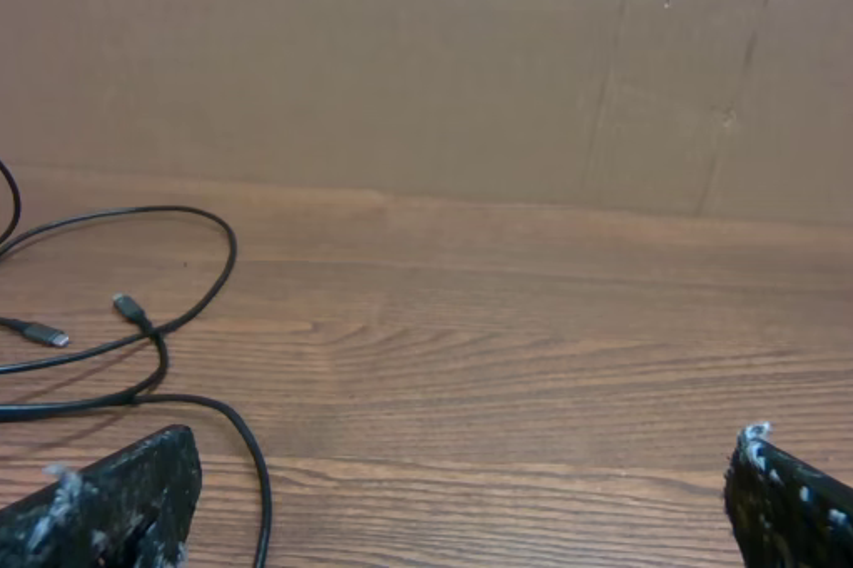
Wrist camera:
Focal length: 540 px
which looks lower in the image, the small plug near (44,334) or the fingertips The fingertips are lower in the image.
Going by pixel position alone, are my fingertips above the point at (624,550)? Yes.
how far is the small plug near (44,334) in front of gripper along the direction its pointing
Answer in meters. The small plug near (44,334): 0.226 m.
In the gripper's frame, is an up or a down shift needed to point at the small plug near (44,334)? In the gripper's own frame, the vertical direction toward the small plug near (44,334) is down.
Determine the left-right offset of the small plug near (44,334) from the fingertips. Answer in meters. 0.281 m left to line up with the small plug near (44,334).
